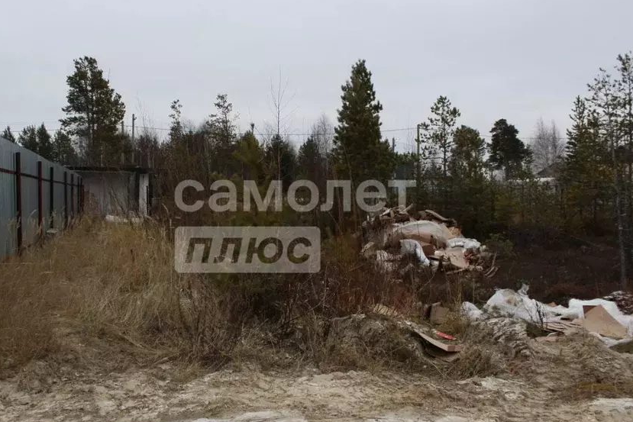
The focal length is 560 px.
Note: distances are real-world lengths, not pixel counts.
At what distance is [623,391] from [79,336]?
14.8 feet

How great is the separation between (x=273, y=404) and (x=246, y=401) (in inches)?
7.8

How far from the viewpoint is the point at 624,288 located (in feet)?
33.4

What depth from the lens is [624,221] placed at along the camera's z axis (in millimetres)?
11903

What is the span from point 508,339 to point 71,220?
977cm

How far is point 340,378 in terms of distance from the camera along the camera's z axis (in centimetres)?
437

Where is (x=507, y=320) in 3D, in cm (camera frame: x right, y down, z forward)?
(210, 122, 629)

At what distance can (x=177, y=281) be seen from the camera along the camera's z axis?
5962mm

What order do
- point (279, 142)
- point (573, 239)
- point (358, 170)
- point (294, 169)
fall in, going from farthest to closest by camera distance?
point (358, 170), point (573, 239), point (294, 169), point (279, 142)

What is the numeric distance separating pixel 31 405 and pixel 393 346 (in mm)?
2891

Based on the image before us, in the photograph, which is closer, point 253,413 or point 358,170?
point 253,413

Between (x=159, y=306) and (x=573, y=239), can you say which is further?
(x=573, y=239)

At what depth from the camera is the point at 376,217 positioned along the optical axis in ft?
28.5

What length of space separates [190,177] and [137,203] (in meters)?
2.38

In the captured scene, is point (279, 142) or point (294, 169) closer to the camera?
point (279, 142)

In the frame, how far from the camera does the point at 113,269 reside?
275 inches

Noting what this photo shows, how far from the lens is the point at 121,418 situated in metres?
3.62

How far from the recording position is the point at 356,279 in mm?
5775

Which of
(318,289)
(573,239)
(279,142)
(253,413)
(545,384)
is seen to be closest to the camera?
(253,413)

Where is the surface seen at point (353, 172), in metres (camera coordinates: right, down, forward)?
(1.13, -1.18, 17.55)

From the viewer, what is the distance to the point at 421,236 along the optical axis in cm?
1388

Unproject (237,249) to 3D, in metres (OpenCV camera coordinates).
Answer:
(-0.77, 0.37, 5.41)

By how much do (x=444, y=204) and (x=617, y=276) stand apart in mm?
7271
